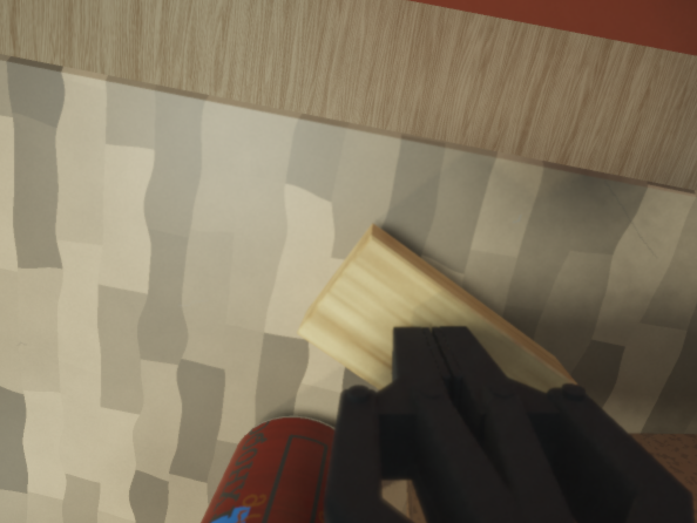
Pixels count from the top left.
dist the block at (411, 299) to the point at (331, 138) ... 58 mm.
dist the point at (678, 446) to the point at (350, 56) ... 980 mm.
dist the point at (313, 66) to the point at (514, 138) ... 490 mm.
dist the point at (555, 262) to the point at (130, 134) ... 149 mm.
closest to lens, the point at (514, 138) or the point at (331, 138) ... The point at (331, 138).
